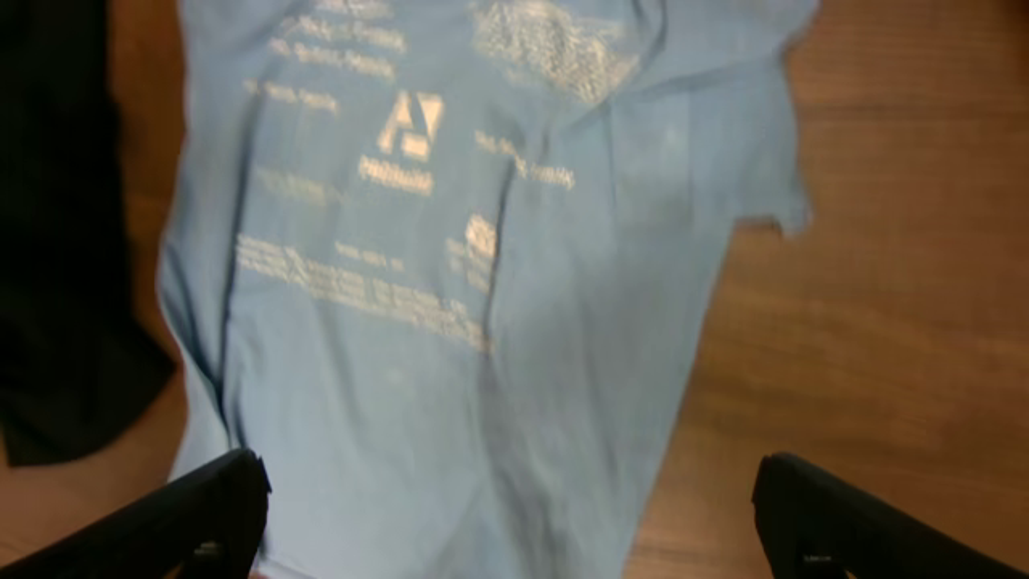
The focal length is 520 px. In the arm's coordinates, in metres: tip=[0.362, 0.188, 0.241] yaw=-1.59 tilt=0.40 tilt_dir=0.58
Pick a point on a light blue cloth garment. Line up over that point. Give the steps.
Light blue cloth garment: at (476, 171)
Going straight down, the gripper lands at: (600, 302)
Error right in the image ≈ -0.084 m
Error up in the image ≈ 0.085 m
Image right, in the arm's axes = (cos(yaw), sin(yaw)) = (cos(-1.59), sin(-1.59)) = (-0.019, -1.000)
Image up, in the arm's axes = (-sin(yaw), cos(yaw)) = (1.000, -0.019)
Move = error right × image right + error up × image up = -0.084 × (-0.019, -1.000) + 0.085 × (1.000, -0.019) = (0.087, 0.082) m
New position = tip + move = (0.362, 0.188) + (0.087, 0.082) = (0.449, 0.270) m
Distance to move = √(0.087² + 0.082²) = 0.120 m
Lined up before the move (within 0.02 m)? 0.120 ≥ 0.02, so no
